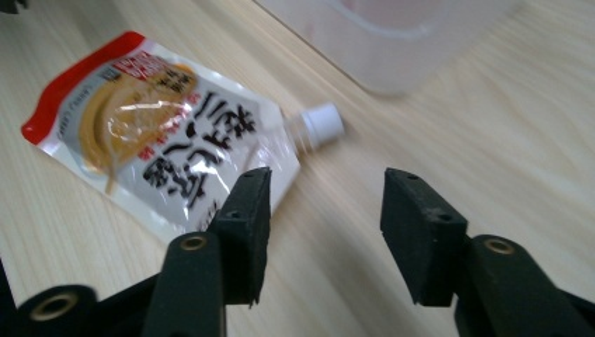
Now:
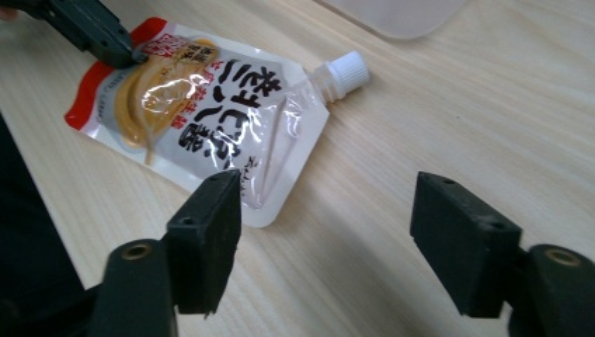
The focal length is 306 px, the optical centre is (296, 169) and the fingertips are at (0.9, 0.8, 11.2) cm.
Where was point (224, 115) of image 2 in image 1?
[193, 154]
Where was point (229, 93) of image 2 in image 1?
[202, 130]
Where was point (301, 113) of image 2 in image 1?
[271, 160]
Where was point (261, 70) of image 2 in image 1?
[237, 110]
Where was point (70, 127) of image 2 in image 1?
[27, 140]
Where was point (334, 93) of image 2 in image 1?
[307, 144]
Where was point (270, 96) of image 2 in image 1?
[242, 138]
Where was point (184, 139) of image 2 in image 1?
[149, 173]
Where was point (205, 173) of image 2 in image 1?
[167, 211]
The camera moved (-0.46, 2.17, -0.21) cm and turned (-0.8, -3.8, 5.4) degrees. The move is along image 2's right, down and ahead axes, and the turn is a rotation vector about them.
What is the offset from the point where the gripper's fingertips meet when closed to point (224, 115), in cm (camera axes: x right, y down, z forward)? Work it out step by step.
Match in image 1: (193, 154)
Lens distortion: small
Corrected for the turn = (193, 154) rotated by (0.8, 3.8, -5.4) degrees = (214, 159)
Parallax in y = 159 - 115 = 44 px
Pixels from centre = 159 - 169 = -10 px
Depth = (focal length · move down - pixels from centre · move ahead) / parallax = (306 · 2.17 - (-10) · (-0.21)) / 44 = (664.02 - 2.1) / 44 = 661.92 / 44 = 15.0 cm
Right of the camera = (x - centre x) · depth / focal length = (224 - 296) · 15.0 / 306 = -3.5 cm
Down from the camera = (y - centre y) · depth / focal length = (115 - 169) · 15.0 / 306 = -2.6 cm
From the fingertips = (right, down, depth) - fingertips = (-3.5, -2.6, 15.0) - (0.9, 0.8, 11.2) = (-4.4, -3.4, 3.8) cm
Is that point where the fingertips would close? no
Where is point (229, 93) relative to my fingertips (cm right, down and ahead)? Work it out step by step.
Match in image 1: (202, 130)
Lens distortion: small
Corrected for the turn = (202, 130) rotated by (0.8, 3.8, -5.4) degrees = (220, 134)
Parallax in y = 134 - 93 = 41 px
Pixels from centre = 134 - 169 = -35 px
Depth = (focal length · move down - pixels from centre · move ahead) / parallax = (306 · 2.17 - (-35) · (-0.21)) / 41 = (664.02 - 7.35) / 41 = 656.67 / 41 = 16.0 cm
Right of the camera = (x - centre x) · depth / focal length = (229 - 296) · 16.0 / 306 = -3.5 cm
Down from the camera = (y - centre y) · depth / focal length = (93 - 169) · 16.0 / 306 = -4.0 cm
From the fingertips = (right, down, depth) - fingertips = (-3.5, -4.0, 16.0) - (0.9, 0.8, 11.2) = (-4.4, -4.8, 4.8) cm
Is that point where the fingertips would close? no
